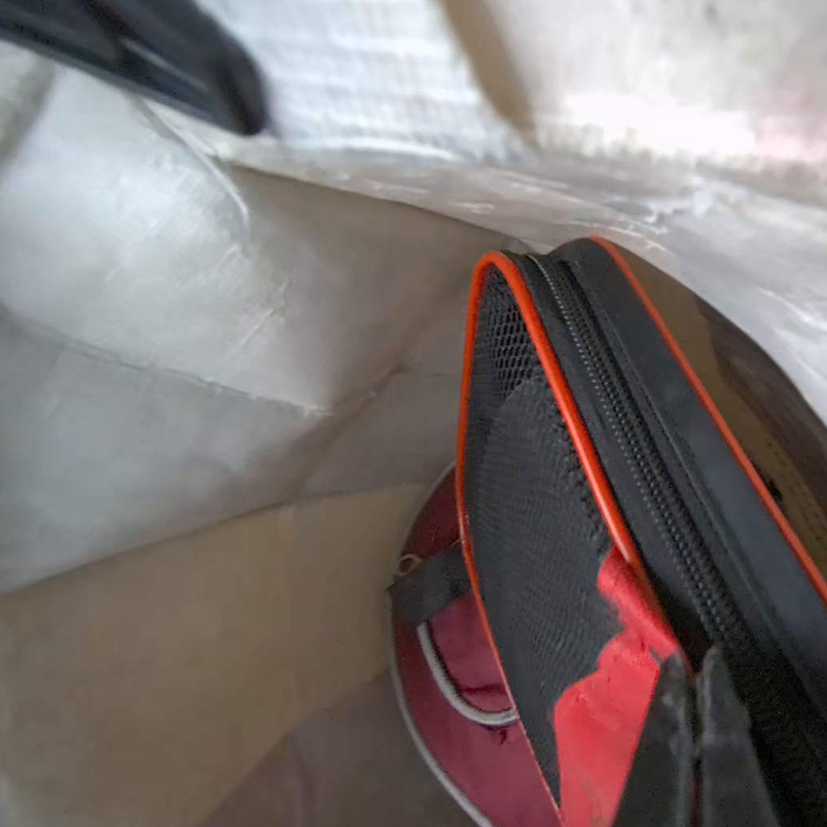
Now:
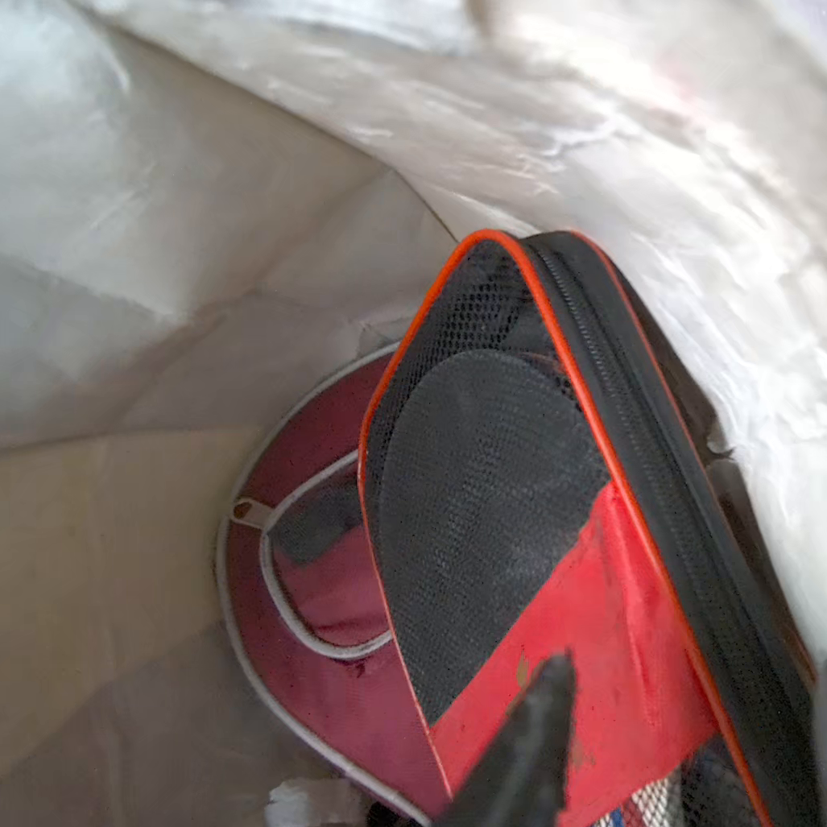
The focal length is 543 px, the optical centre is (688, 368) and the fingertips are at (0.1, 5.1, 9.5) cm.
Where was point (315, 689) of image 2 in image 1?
[463, 749]
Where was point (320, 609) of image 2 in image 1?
[467, 670]
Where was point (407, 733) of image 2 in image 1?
[542, 810]
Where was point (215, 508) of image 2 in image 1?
[384, 563]
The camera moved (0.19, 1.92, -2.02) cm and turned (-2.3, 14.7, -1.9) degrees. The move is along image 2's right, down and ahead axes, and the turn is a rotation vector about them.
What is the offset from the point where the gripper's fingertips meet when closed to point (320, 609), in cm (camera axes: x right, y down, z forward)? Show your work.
Match in image 1: (467, 670)
Lens distortion: small
Corrected for the turn = (467, 670) rotated by (2.3, -14.7, 1.9) degrees = (277, 676)
Disparity in y = 676 - 609 = 67 px
Pixels from centre = 676 - 368 = 308 px
Depth = (focal length · move down - pixels from centre · move ahead) / disparity = (543 · 1.92 - 308 · (-2.02)) / 67 = (1042.56 - (-622.16)) / 67 = 1664.72 / 67 = 24.8 cm
Right of the camera ≈ -16.8 cm
Down from the camera ≈ 10.3 cm
From the fingertips = (right, down, depth) - fingertips = (-16.8, 10.3, 24.8) - (0.1, 5.1, 9.5) = (-16.9, 5.2, 15.3) cm
Would closing now pinch that exact spot? no
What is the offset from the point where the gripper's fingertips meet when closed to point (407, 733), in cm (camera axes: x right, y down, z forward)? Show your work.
Match in image 1: (542, 810)
Lens distortion: small
Corrected for the turn = (542, 810) rotated by (2.3, -14.7, 1.9) degrees = (369, 814)
Disparity in y = 814 - 733 = 81 px
Pixels from centre = 814 - 368 = 446 px
Depth = (focal length · move down - pixels from centre · move ahead) / disparity = (543 · 1.92 - 446 · (-2.02)) / 81 = (1042.56 - (-900.92)) / 81 = 1943.48 / 81 = 24.0 cm
Right of the camera ≈ -12.4 cm
Down from the camera ≈ 15.1 cm
From the fingertips = (right, down, depth) - fingertips = (-12.4, 15.1, 24.0) - (0.1, 5.1, 9.5) = (-12.5, 10.0, 14.5) cm
Would closing now pinch that exact spot? no
